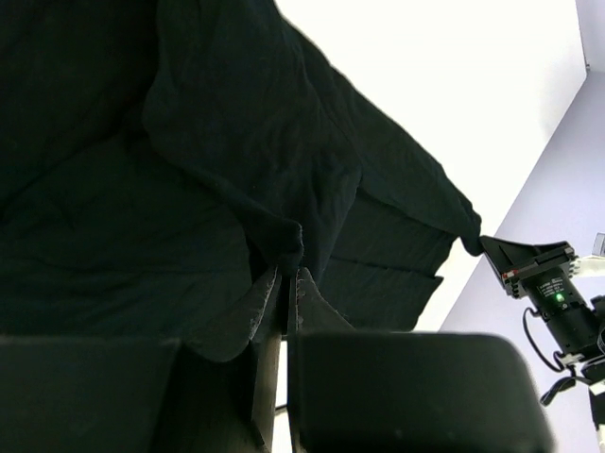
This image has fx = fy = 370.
Could you check if the cloth at <188, 188> is closer to the camera than 0.1m?
no
From where the camera sits, does the spot at pixel <52, 127> lie nearer than the spot at pixel <508, 118>?
yes
Nearer to camera: the spot at pixel <95, 131>, or the spot at pixel <444, 50>?
The spot at pixel <95, 131> is nearer.
Roughly how much farther back than the spot at pixel <319, 91> is the spot at pixel <409, 128>? In metres, please.
Around 0.113m deeper.
What is the distance between the camera and the spot at pixel <260, 116>? In metres, please.
Estimated at 0.265m.
